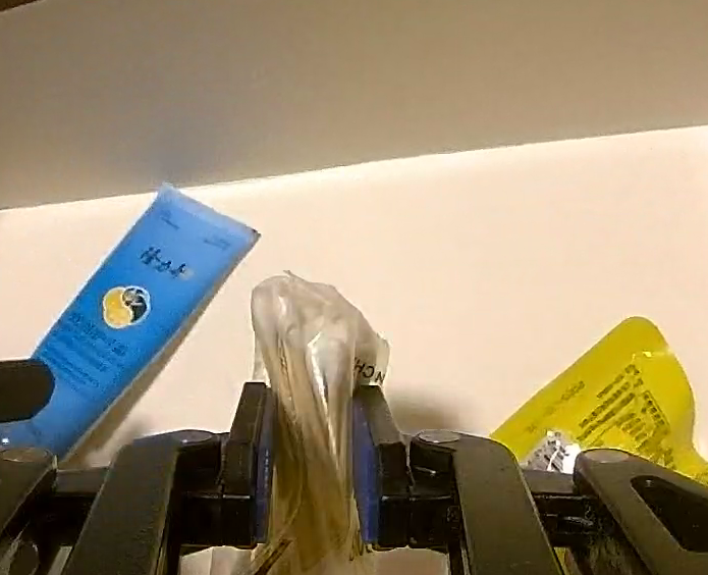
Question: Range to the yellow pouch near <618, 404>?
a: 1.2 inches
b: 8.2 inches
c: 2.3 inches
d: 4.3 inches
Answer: b

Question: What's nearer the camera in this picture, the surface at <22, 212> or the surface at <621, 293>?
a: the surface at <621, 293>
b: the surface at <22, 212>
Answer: a

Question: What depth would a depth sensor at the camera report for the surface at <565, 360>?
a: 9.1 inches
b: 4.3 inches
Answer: a

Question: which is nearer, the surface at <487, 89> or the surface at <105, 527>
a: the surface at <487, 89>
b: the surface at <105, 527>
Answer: b

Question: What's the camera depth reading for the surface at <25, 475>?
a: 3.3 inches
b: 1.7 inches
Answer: a

